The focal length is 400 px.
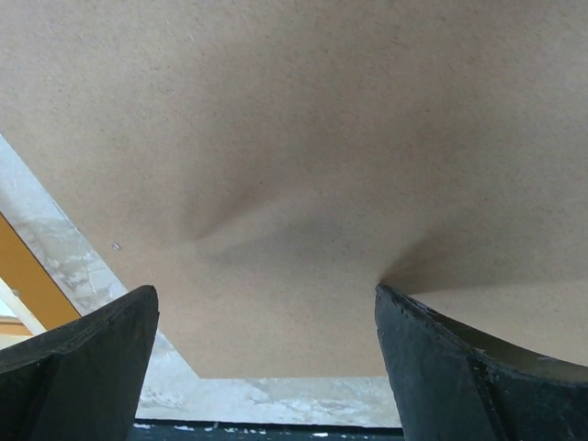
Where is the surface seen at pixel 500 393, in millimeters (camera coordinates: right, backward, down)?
(35, -70, 30)

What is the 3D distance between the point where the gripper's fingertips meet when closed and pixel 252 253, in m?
0.020

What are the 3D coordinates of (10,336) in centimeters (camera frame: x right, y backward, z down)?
(-17.2, -22.8, 7.0)

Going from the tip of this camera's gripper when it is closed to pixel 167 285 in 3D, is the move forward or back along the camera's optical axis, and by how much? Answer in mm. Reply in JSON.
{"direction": "forward", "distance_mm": 37}

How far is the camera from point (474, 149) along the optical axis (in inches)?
4.54

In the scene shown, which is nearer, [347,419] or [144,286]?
[144,286]

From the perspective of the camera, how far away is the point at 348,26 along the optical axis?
0.335 ft

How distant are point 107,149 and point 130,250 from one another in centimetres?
5.1

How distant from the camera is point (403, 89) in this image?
0.109 metres

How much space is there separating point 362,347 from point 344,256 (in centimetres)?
5.5

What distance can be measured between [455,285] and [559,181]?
0.049 m

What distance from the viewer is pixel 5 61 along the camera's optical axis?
0.426 ft

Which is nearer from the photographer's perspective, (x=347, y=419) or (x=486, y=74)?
(x=486, y=74)

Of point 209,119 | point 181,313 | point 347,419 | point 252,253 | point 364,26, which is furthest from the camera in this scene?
point 347,419

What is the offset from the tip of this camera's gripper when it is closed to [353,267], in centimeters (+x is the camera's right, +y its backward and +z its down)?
(3.3, -0.5, -1.0)

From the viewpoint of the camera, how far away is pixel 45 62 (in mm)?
127

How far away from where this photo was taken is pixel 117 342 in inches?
4.10

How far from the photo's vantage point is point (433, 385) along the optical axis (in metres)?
0.098

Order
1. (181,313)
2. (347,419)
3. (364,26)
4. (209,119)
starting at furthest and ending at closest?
1. (347,419)
2. (181,313)
3. (209,119)
4. (364,26)

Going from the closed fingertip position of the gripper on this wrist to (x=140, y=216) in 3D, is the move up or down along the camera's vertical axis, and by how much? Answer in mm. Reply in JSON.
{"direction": "up", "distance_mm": 30}

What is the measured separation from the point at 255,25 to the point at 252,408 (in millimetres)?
219

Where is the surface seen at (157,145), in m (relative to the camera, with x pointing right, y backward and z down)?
(-0.048, -0.137, -0.026)

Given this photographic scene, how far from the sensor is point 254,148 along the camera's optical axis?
5.10 inches

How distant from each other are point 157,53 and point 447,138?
0.289 ft

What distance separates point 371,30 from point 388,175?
42mm

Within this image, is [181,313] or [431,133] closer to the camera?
[431,133]

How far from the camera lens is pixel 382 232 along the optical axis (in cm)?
13.9
